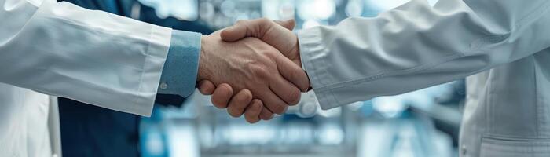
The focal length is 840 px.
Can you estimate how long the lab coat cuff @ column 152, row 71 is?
0.14 meters or so.
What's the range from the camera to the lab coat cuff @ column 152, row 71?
Close to 1.34 meters.
